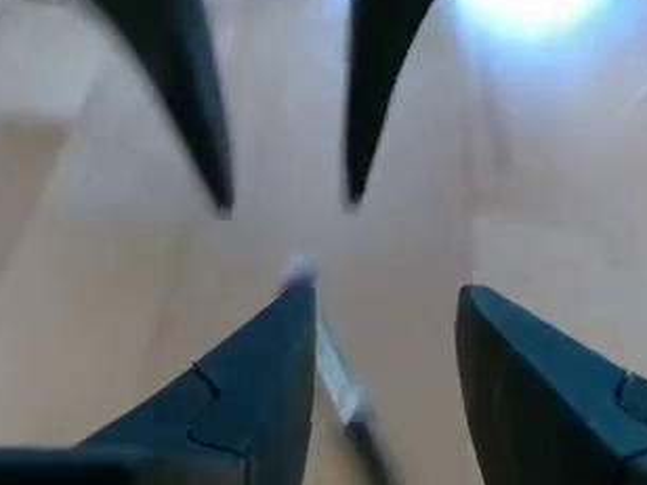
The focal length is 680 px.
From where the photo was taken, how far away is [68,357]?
0.618ft

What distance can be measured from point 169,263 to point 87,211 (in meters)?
0.03

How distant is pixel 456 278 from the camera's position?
0.22 m

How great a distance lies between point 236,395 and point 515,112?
9.12 inches

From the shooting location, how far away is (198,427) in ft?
0.21

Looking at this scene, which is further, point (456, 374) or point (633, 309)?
point (633, 309)

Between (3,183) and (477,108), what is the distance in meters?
0.18

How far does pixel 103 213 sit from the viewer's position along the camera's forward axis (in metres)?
0.22

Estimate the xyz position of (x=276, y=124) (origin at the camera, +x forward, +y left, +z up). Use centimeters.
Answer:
(25.3, 1.8, 4.4)

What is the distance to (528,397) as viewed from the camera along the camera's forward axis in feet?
0.26

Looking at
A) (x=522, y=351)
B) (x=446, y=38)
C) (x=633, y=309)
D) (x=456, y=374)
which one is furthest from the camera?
(x=446, y=38)

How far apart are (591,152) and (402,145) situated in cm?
7.6

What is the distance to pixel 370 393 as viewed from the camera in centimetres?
19.3

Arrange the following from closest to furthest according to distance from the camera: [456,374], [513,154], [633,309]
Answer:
[456,374] → [633,309] → [513,154]

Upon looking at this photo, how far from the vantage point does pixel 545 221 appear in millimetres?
240

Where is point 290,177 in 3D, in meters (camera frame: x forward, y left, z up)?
(0.238, 0.011, 0.023)

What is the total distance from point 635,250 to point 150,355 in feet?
0.54

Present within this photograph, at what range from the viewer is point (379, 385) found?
0.20m

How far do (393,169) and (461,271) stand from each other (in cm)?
4.8

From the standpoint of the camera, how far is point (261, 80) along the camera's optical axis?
266mm

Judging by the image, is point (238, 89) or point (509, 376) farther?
point (238, 89)

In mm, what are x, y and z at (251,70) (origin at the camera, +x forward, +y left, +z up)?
(269, 29, 69)

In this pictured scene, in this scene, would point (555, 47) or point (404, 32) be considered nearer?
point (404, 32)
